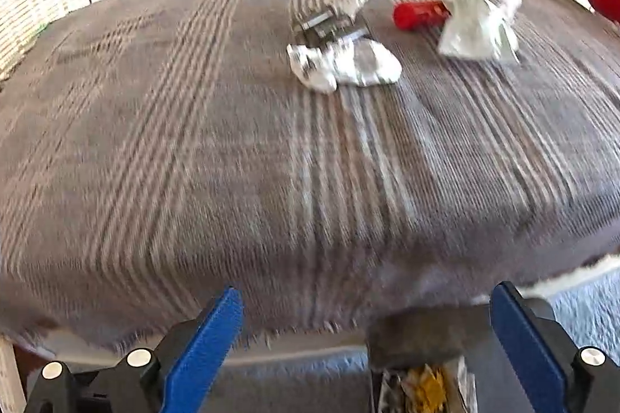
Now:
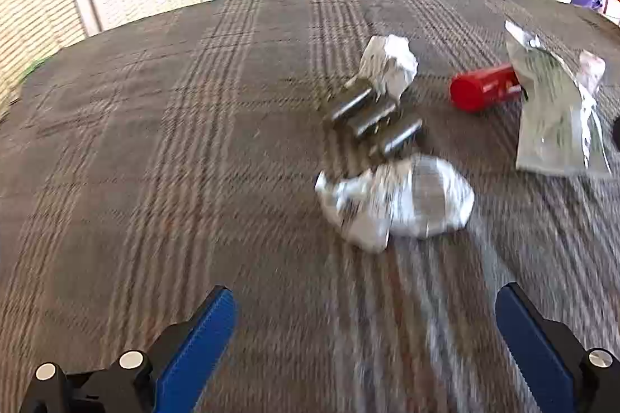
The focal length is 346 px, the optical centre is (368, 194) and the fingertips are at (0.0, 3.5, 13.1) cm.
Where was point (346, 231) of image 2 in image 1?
[306, 81]
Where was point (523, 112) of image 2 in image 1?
[446, 24]
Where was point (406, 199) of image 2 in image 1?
[349, 59]
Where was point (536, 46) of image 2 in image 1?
out of view
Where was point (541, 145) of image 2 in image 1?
[457, 41]
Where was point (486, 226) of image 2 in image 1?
[410, 85]
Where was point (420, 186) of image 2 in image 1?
[359, 52]
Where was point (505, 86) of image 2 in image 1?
[434, 10]
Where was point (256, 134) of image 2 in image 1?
[245, 41]
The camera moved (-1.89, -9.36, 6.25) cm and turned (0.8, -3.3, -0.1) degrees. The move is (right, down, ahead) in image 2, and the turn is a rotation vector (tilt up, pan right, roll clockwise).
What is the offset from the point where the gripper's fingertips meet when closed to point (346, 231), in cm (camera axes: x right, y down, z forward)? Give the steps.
Match in image 1: (306, 81)
Lens distortion: small
Without the rotation = (306, 81) rotated by (-0.8, 3.3, 0.1) degrees = (327, 87)
Parallax in y = 87 − 231 = -144 px
Pixels from centre = 87 − 194 = -107 px
Depth = (focal length × move down − pixels from centre × move ahead) / parallax = (346 × (-9.36) − (-107) × 6.25) / (-144) = (-3238.56 − (-668.75)) / (-144) = -2569.81 / (-144) = 17.8 cm
Right of the camera = (x − centre x) × depth / focal length = (346 − 368) × 17.8 / 346 = -1.1 cm
Down from the camera = (y − centre y) × depth / focal length = (231 − 194) × 17.8 / 346 = 1.9 cm
Offset = (right, down, depth) − fingertips = (-1.1, 1.9, 17.8) − (0.0, 3.5, 13.1) = (-1.1, -1.6, 4.7) cm
If I closed now, would that point be between the fingertips? no
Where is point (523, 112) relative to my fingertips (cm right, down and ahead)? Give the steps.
Match in image 1: (446, 24)
Lens distortion: too large to triangulate
Estimated depth ≈ 21.4 cm
Right of the camera ≈ 10.6 cm
Down from the camera ≈ -5.6 cm
Offset = (right, down, depth) − fingertips = (10.6, -5.6, 21.4) − (0.0, 3.5, 13.1) = (10.6, -9.1, 8.3) cm
If I closed now, would that point be between the fingertips? no
